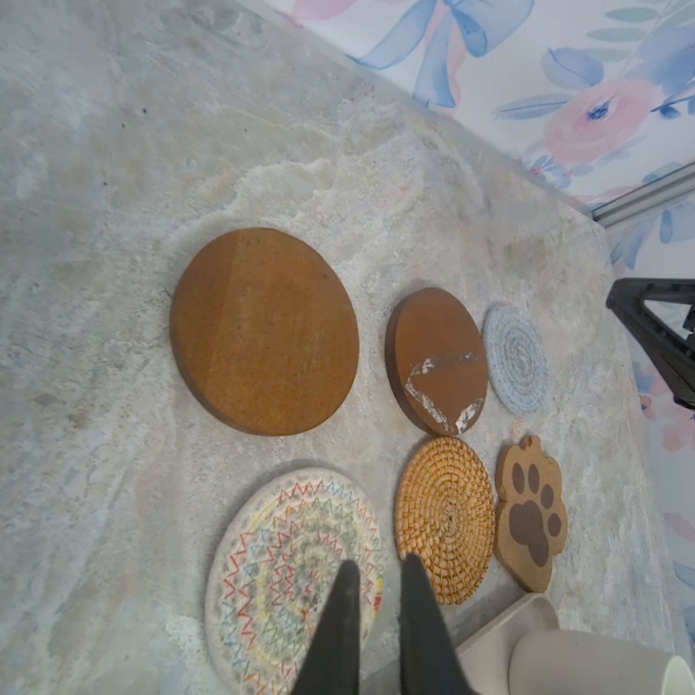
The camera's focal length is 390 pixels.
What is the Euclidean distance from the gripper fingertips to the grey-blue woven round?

~32.6 cm

